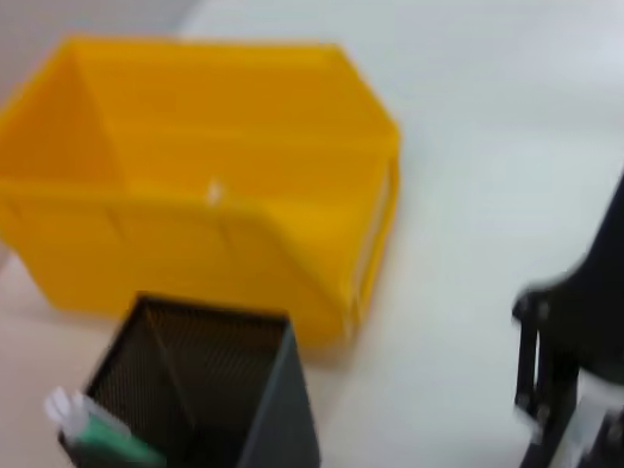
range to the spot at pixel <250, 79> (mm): 429
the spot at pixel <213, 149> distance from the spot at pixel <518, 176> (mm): 200
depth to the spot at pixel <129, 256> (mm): 387
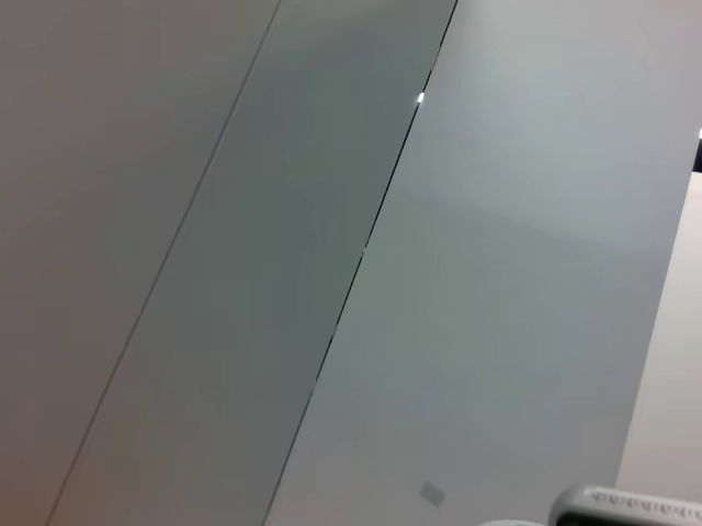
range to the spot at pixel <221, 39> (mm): 609
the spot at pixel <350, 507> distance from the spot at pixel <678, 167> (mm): 634
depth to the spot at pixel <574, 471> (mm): 816
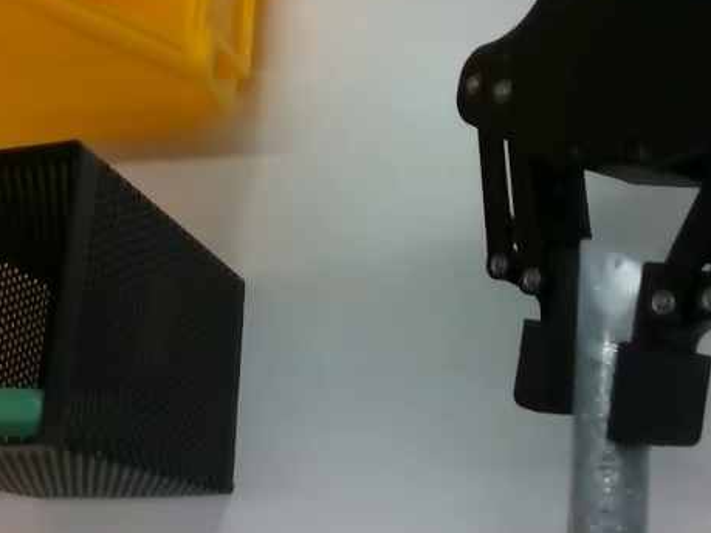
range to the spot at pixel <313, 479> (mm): 291
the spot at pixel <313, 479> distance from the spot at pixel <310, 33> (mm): 160
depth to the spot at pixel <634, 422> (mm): 184
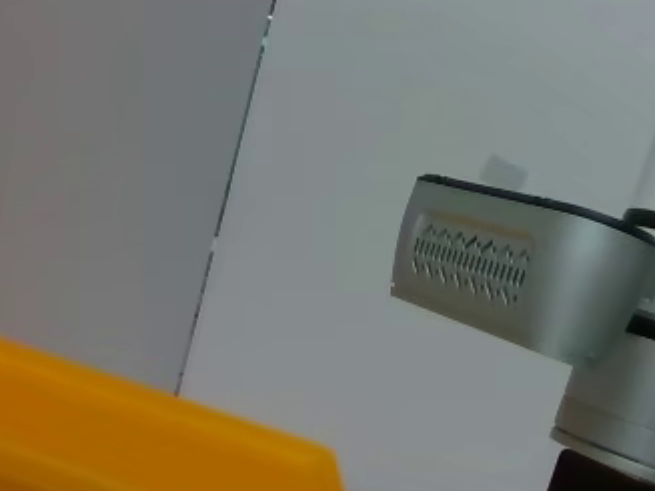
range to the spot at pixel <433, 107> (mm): 862
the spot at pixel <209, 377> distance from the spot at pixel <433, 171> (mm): 226
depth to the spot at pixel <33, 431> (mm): 552
